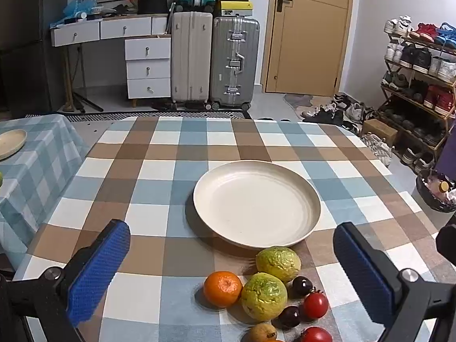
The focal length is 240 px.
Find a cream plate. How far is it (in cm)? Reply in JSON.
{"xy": [256, 204], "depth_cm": 38.8}
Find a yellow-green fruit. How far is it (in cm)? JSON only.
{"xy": [280, 261], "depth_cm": 24.8}
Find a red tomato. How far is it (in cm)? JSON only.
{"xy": [315, 338], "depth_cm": 17.9}
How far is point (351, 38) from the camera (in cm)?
233.0
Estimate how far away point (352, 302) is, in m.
0.236
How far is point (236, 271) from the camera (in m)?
0.279
